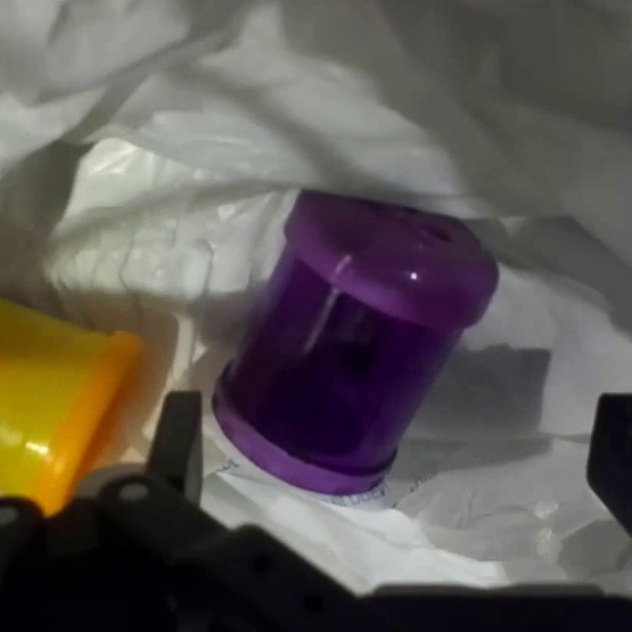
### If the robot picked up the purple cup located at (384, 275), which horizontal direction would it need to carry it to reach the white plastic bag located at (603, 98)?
Right.

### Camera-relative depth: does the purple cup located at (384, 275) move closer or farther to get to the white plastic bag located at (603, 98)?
Closer.

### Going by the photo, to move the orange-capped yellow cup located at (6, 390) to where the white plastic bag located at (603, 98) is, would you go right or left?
Right.

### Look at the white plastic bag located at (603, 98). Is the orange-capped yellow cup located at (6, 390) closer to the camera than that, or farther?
Farther.

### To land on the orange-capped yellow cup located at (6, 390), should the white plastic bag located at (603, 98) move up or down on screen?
Down.

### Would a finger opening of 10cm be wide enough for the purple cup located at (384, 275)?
Yes.

